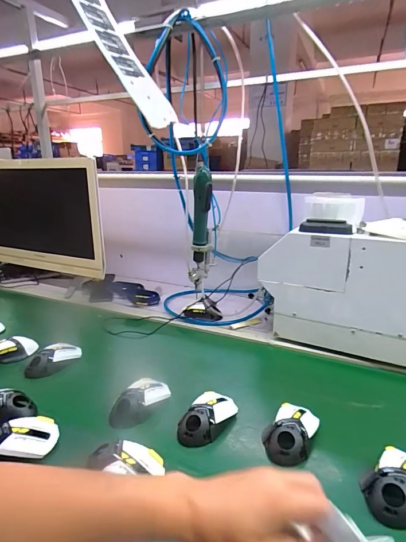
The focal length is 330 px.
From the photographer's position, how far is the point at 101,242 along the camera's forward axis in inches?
42.53

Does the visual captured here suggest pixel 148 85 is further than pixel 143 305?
No

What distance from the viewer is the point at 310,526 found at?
0.968 ft

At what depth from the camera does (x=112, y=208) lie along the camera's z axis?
126.3cm

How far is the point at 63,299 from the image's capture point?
3.616 ft

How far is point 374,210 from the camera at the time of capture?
2.875 ft

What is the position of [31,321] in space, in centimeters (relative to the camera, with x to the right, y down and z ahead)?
(-53.4, 15.7, 102.1)

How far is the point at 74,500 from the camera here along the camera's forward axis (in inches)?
11.30

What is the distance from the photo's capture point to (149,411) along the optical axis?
0.572 meters

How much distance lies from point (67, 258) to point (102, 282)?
0.484ft

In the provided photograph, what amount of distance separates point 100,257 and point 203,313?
405 millimetres

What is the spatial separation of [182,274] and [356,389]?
2.326 ft

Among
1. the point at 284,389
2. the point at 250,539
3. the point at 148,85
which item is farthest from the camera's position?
the point at 284,389

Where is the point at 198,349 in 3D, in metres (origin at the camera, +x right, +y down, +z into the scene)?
(-0.012, 0.190, 0.789)

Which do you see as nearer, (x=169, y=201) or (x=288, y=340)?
(x=288, y=340)

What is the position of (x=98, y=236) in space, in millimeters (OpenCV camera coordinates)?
(-342, -114, 1070)

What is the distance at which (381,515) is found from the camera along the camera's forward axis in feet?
1.327

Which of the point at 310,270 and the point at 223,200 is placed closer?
the point at 310,270

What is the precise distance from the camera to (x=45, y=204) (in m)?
1.195

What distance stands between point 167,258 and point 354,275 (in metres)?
0.697

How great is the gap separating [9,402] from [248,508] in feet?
1.481

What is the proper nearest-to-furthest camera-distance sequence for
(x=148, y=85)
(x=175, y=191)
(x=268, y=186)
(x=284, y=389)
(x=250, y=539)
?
(x=250, y=539) → (x=148, y=85) → (x=284, y=389) → (x=268, y=186) → (x=175, y=191)

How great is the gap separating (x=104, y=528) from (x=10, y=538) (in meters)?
0.073
